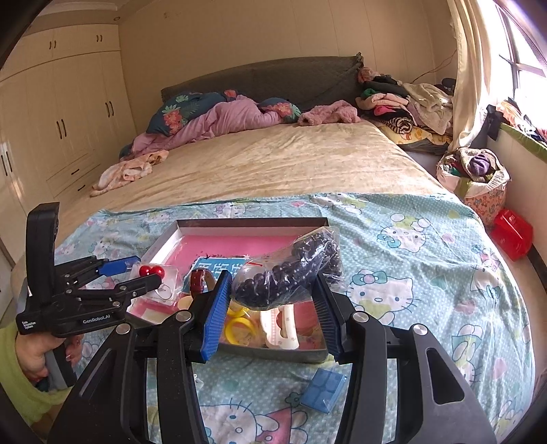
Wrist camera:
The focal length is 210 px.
Q: Which lies at a shorter distance from the camera: the spot at (x=400, y=232) or the spot at (x=279, y=311)?
A: the spot at (x=279, y=311)
Q: What's the camera depth reading for the spot at (x=352, y=73)?
A: 1.467 metres
Q: Is the spot at (x=247, y=77) less than 3 metres out from the lens?
A: yes
Q: Of the spot at (x=329, y=143) and the spot at (x=205, y=238), is the latter farther from the camera?
A: no
